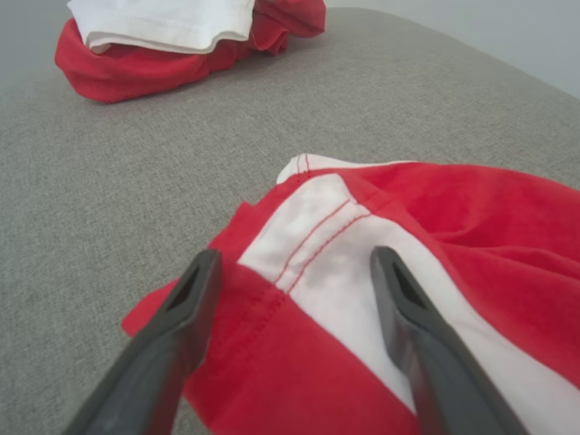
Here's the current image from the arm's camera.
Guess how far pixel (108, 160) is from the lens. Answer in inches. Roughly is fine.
8 inches
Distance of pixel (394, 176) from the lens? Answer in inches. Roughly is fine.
6 inches
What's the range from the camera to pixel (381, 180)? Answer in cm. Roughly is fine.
15 centimetres
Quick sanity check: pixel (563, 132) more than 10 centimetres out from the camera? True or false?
True
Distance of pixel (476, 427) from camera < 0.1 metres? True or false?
True
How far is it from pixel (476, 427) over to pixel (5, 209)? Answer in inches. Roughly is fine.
8 inches
